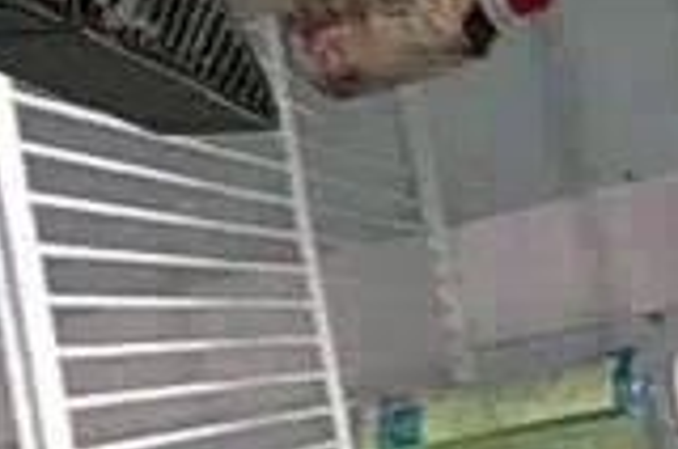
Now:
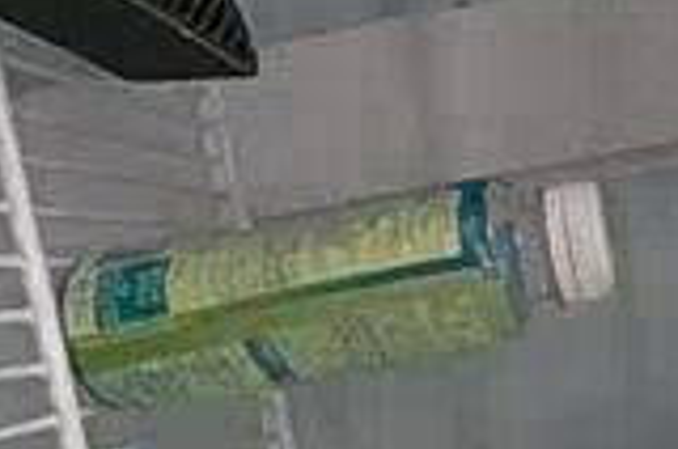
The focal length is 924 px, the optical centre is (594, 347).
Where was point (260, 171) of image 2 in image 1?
[479, 314]
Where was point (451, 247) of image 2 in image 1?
[607, 401]
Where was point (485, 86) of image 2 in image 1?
[645, 242]
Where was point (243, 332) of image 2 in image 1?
out of view
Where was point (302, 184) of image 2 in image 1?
[509, 320]
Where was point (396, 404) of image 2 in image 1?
out of view
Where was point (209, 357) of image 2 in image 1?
out of view
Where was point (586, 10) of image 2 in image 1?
out of view
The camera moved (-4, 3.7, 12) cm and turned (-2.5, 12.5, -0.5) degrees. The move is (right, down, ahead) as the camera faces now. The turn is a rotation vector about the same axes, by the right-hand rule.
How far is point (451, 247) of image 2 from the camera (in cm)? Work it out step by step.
Same point in image 1: (607, 401)
Lens distortion: small
Corrected for the turn = (607, 401) rotated by (2.5, -12.5, 0.5) degrees = (403, 360)
Shift in y = 360 − 247 = 113 px
Pixels from centre = 360 − 347 = 13 px
Depth = (focal length × move down − pixels from centre × move ahead) ÷ shift = (924 × 3.7 − 13 × 12) ÷ 113 = (3418.8 − 156) ÷ 113 = 3262.8 ÷ 113 = 28.9 cm
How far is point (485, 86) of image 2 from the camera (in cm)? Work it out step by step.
Same point in image 1: (645, 242)
Lens distortion: small
Corrected for the turn = (645, 242) rotated by (2.5, -12.5, 0.5) degrees = (443, 199)
Shift in y = 199 − 86 = 113 px
Pixels from centre = 199 − 347 = -148 px
Depth = (focal length × move down − pixels from centre × move ahead) ÷ shift = (924 × 3.7 − (-148) × 12) ÷ 113 = (3418.8 − (-1776)) ÷ 113 = 5194.8 ÷ 113 = 46.0 cm
